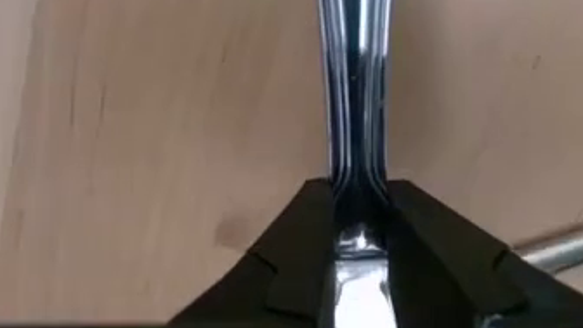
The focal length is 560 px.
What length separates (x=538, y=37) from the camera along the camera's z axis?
108mm

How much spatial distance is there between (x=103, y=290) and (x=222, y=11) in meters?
0.072

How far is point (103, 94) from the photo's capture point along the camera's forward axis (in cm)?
11.6

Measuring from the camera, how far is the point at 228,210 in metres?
0.126

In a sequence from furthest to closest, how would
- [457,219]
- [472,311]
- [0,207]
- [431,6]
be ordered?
[0,207], [431,6], [457,219], [472,311]

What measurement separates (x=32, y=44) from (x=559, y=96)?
0.107 m

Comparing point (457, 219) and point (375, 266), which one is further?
point (375, 266)

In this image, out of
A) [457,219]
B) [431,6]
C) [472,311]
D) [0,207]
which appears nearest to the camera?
[472,311]

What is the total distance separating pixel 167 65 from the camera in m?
0.113

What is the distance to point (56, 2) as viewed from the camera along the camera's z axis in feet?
0.355

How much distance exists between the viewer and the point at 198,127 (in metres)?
0.118

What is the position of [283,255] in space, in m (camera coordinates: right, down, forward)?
(-0.001, 0.012, 0.075)

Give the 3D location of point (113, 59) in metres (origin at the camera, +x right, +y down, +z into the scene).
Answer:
(-0.036, -0.021, 0.112)

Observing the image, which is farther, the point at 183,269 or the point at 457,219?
the point at 183,269

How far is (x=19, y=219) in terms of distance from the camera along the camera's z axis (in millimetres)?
128

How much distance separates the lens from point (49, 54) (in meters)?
0.112

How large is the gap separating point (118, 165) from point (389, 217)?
0.199 feet

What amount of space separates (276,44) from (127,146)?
3.9 cm

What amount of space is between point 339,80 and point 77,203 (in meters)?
0.065

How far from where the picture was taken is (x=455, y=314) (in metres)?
0.067

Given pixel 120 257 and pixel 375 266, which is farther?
pixel 120 257

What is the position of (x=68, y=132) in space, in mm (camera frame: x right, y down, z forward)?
(-47, -7, 119)

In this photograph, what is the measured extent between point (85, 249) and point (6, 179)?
23mm
